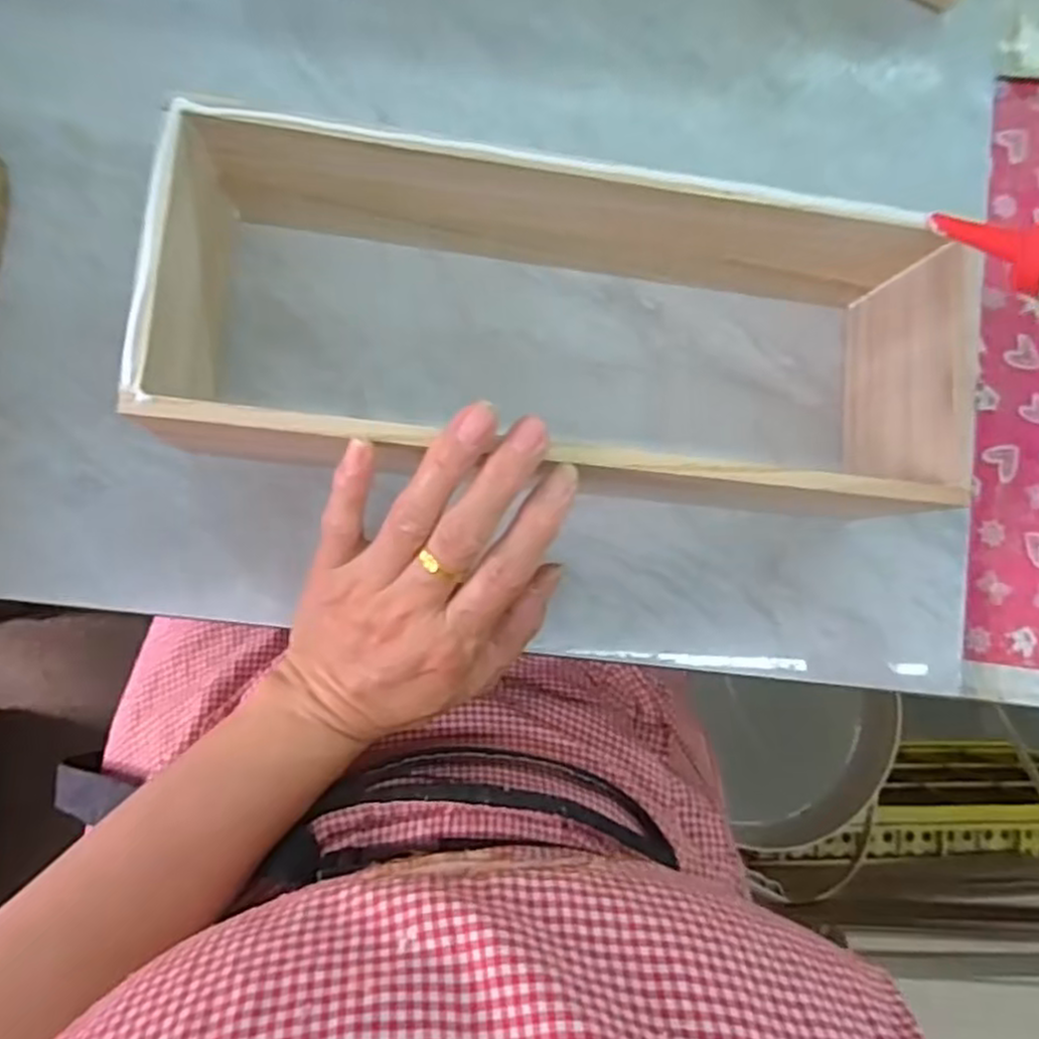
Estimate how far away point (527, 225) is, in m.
0.30
